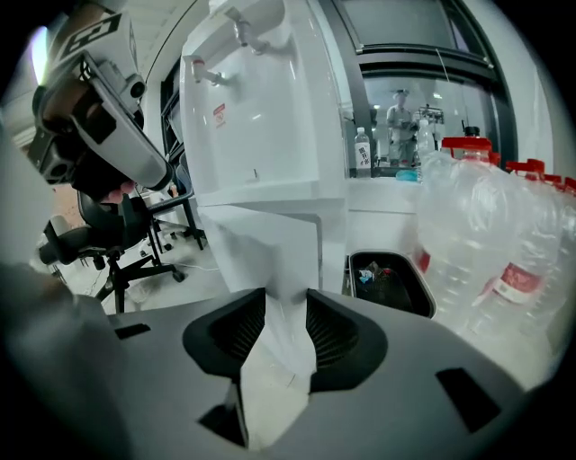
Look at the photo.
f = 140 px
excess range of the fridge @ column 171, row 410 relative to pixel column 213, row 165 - not in this picture
